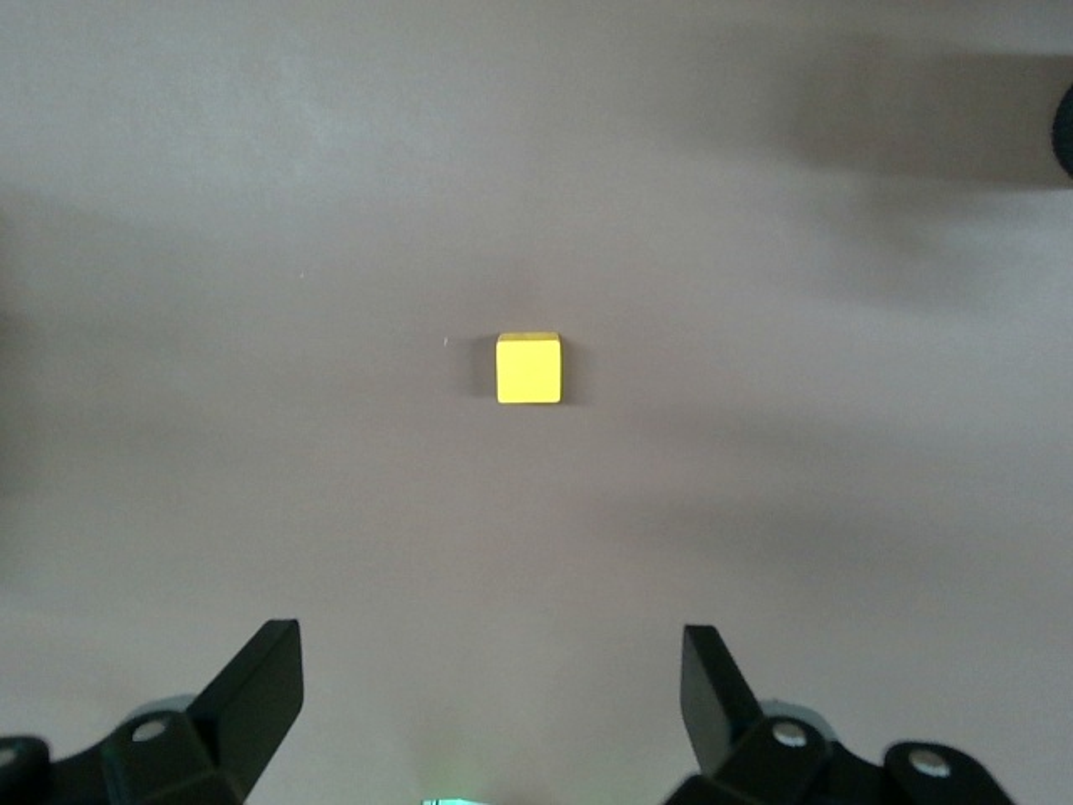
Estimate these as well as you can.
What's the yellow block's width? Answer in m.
0.049

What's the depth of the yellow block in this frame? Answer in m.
0.504

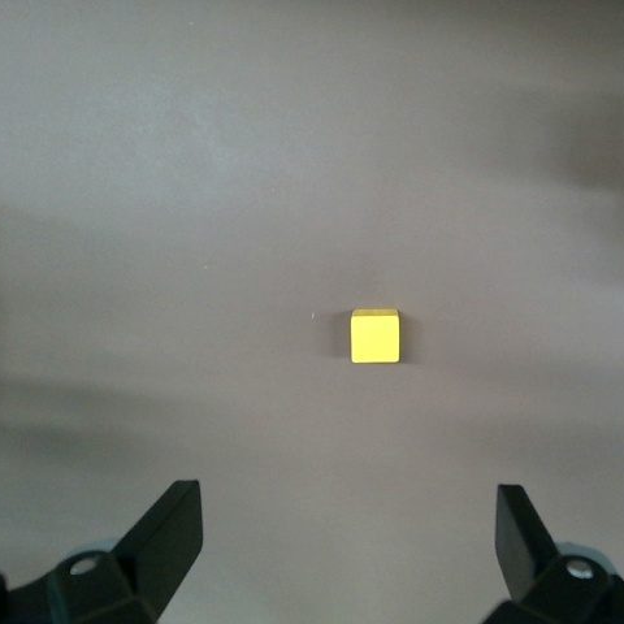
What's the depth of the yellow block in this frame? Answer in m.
0.521

